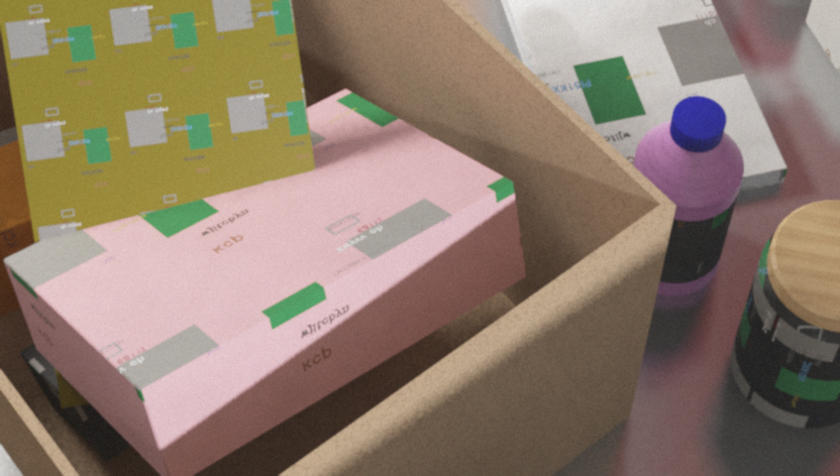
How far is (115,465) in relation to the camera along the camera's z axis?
0.917 m

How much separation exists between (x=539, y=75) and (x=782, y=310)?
27.7 cm

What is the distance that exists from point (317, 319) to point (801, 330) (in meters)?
0.267

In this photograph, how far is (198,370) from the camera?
723 mm

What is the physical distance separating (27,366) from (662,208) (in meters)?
0.417

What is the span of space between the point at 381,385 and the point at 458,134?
0.523 ft

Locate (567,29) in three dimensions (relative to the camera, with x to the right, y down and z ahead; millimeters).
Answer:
(100, -142, 1075)

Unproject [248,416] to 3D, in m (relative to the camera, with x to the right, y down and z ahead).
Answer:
(-0.082, 0.085, 0.752)

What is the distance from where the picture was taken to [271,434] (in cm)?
92.7

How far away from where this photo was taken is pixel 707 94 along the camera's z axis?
1043 mm

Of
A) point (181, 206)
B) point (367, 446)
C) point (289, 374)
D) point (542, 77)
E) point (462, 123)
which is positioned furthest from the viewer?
point (542, 77)

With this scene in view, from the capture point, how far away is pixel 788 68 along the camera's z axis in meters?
1.075

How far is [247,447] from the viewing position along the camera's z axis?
36.31 inches

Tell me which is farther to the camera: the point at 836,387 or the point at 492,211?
the point at 836,387

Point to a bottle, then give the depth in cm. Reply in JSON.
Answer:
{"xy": [695, 186], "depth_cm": 89.2}

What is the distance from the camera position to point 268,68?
831 mm

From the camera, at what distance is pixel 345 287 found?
0.758 metres

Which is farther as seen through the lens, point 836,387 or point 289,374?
point 836,387
